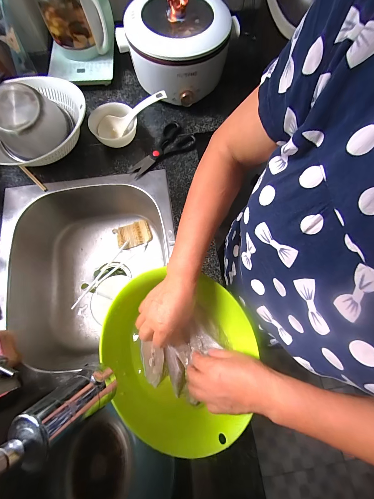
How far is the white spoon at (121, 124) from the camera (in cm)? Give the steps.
Opposite edges: (97, 129), (166, 97)
True size across the view ≈ 19.5 cm
Size in pixels = sqrt((166 - 97)^2 + (129 - 97)^2) = 76 px
Focal length ≈ 220 px
Distance = focal length * true size / size in pixels = 220 * 19.5 / 76 = 56.4 cm
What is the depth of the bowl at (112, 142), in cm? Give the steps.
Opposite edges: (87, 124), (137, 124)
True size across the view ≈ 13.0 cm
Size in pixels = 137 - 87 = 50 px
Distance = focal length * true size / size in pixels = 220 * 13.0 / 50 = 57.2 cm
